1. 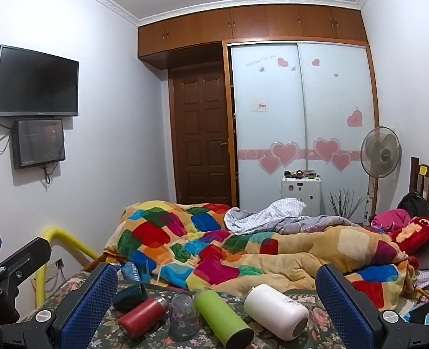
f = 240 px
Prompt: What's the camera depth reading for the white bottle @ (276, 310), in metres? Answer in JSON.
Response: {"value_m": 0.4}

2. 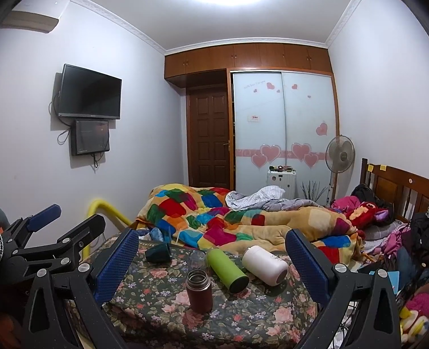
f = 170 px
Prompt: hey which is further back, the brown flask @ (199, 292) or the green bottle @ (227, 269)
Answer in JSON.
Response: {"value": "green bottle"}

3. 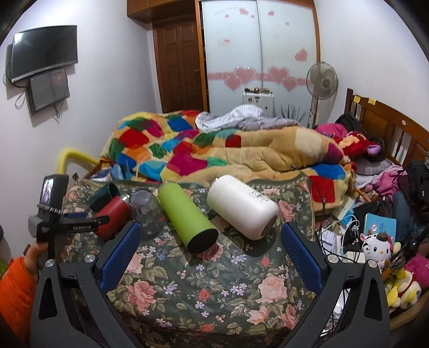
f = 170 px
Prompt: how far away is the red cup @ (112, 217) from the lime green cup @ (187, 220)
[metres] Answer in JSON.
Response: {"value_m": 0.2}

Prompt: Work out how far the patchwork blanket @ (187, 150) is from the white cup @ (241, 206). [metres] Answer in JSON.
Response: {"value_m": 0.5}

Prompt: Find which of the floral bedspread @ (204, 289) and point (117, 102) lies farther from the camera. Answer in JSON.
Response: {"value": "point (117, 102)"}

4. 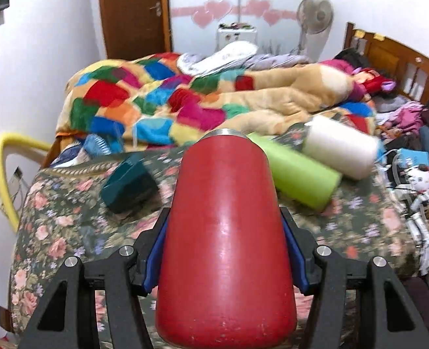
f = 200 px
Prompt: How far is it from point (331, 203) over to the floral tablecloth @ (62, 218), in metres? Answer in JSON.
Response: {"value_m": 0.5}

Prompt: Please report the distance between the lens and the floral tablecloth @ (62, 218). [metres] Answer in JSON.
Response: {"value_m": 0.3}

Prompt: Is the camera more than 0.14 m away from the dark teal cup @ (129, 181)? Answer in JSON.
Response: {"value": true}

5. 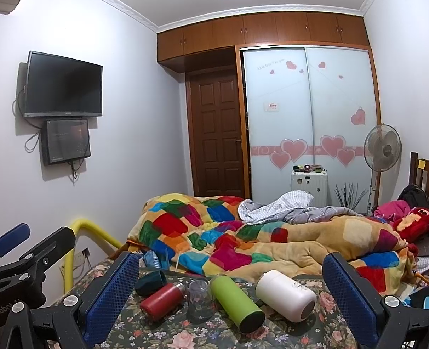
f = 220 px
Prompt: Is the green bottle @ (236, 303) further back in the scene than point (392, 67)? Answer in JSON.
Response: {"value": false}

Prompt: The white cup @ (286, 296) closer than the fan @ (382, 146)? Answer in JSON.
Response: {"value": true}

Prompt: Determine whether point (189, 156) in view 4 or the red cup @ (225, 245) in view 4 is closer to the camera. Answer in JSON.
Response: {"value": "red cup @ (225, 245) in view 4"}

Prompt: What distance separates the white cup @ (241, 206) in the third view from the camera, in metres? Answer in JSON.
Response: {"value_m": 0.3}

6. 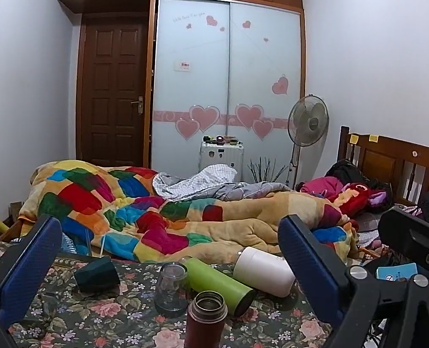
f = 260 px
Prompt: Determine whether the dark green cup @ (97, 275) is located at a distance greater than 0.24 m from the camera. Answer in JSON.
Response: {"value": true}

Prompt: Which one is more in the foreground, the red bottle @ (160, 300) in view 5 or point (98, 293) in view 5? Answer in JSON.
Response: {"value": "point (98, 293) in view 5"}

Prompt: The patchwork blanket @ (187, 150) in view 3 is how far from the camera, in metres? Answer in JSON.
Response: {"value_m": 0.8}

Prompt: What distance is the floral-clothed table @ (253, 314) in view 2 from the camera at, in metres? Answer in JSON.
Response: {"value_m": 0.3}

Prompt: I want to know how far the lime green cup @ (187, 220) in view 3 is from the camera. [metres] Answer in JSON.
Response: {"value_m": 0.3}

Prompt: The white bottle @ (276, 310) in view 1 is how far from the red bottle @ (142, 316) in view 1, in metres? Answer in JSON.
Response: {"value_m": 0.3}

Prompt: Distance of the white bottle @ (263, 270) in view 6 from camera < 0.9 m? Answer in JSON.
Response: {"value": true}

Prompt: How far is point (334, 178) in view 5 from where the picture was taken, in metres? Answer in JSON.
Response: {"value_m": 2.1}

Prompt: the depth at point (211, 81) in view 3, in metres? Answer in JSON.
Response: {"value_m": 1.9}

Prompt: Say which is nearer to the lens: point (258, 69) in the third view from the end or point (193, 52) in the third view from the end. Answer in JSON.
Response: {"value": "point (258, 69) in the third view from the end"}

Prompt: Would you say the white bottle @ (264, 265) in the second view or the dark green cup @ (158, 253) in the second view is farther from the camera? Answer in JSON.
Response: {"value": "dark green cup"}

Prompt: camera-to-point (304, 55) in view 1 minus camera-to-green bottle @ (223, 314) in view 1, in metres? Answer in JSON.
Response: {"value_m": 1.7}

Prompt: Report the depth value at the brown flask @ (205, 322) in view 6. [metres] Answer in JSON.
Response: {"value_m": 0.3}

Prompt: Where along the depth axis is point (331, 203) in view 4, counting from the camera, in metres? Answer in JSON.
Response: {"value_m": 0.3}

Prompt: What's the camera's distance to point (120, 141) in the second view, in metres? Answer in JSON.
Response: {"value_m": 1.7}

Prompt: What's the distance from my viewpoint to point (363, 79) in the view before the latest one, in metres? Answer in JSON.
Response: {"value_m": 1.9}

